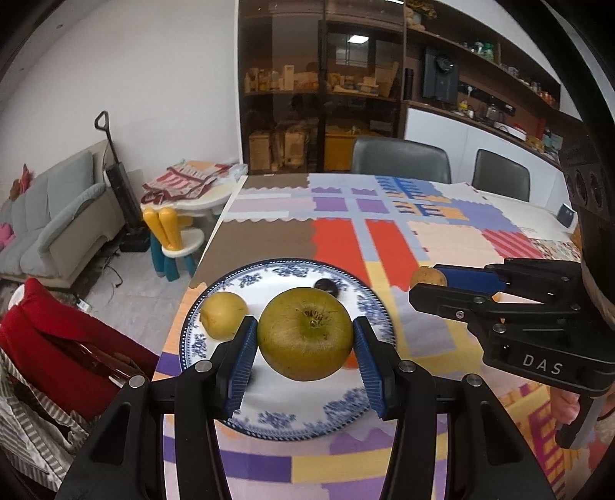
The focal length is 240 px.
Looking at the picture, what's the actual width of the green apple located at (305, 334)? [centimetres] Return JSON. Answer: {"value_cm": 4.7}
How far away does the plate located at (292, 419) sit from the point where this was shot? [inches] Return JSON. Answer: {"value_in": 6.3}
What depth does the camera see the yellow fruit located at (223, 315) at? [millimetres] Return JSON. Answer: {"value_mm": 203}
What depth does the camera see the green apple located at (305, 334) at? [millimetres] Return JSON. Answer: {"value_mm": 103}
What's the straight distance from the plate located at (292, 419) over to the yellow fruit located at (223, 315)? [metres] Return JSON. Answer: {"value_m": 0.110}
